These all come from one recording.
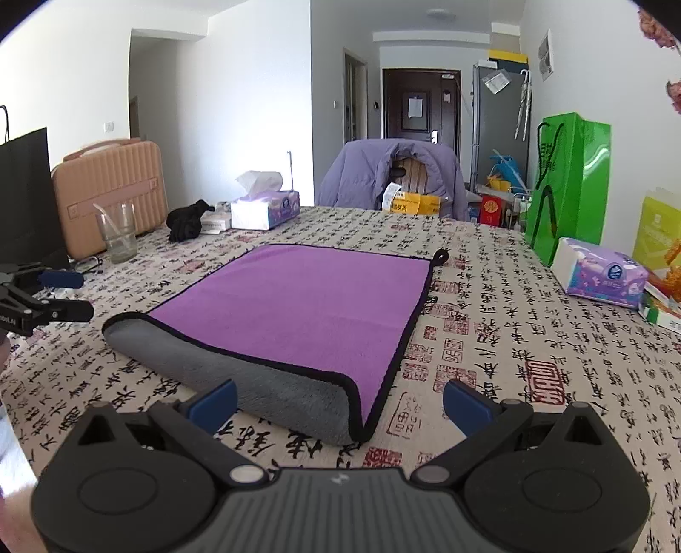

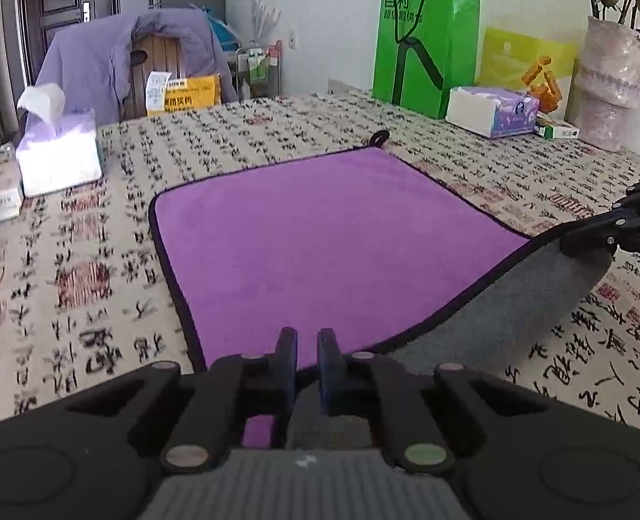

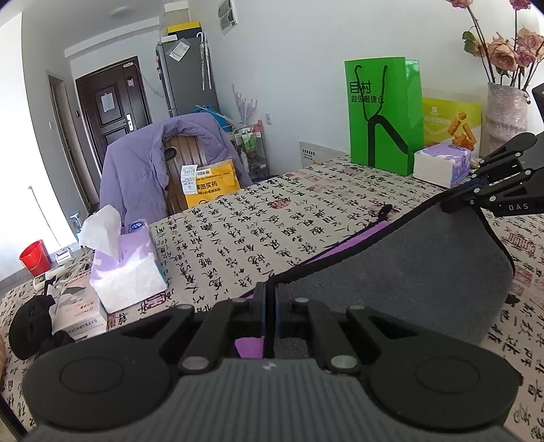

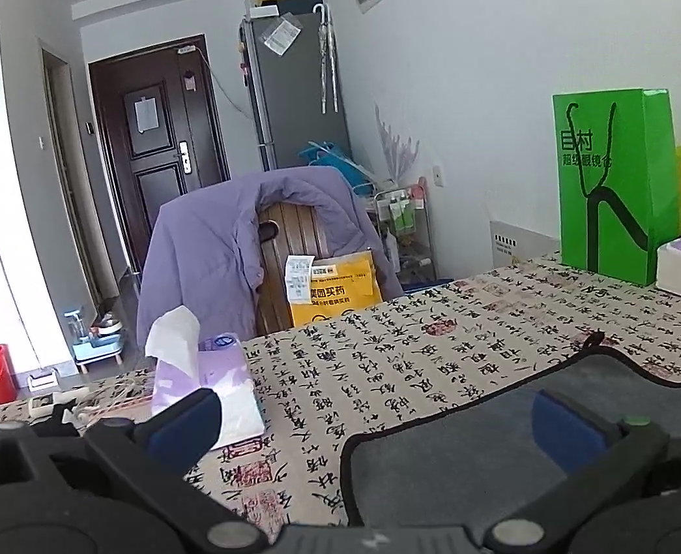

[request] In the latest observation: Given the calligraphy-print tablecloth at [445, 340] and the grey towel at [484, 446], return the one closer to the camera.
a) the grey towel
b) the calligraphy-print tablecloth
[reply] a) the grey towel
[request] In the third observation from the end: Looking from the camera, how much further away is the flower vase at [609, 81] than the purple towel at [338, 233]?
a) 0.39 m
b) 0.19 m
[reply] b) 0.19 m
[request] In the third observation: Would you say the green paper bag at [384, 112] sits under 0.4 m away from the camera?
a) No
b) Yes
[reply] a) No
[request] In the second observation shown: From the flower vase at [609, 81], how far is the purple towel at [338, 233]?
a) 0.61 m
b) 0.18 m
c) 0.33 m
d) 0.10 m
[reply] a) 0.61 m
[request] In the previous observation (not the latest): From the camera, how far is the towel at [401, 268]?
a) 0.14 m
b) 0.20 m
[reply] b) 0.20 m
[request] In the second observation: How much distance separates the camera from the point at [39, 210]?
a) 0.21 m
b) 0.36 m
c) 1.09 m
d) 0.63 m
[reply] b) 0.36 m
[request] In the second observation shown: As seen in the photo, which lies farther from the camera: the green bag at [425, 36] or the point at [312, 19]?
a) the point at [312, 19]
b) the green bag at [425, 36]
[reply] a) the point at [312, 19]
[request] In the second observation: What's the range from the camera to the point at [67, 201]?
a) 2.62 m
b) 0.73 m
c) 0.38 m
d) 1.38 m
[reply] c) 0.38 m
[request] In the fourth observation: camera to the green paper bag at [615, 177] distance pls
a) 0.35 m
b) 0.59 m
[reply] b) 0.59 m
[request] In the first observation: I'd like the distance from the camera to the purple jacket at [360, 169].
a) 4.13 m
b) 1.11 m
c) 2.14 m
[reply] b) 1.11 m
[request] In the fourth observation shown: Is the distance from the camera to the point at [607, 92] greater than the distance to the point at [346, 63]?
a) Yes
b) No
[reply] b) No
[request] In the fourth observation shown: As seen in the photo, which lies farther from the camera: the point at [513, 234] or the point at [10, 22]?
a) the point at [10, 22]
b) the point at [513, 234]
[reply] a) the point at [10, 22]
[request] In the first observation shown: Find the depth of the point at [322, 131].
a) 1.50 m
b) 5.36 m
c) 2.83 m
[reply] c) 2.83 m
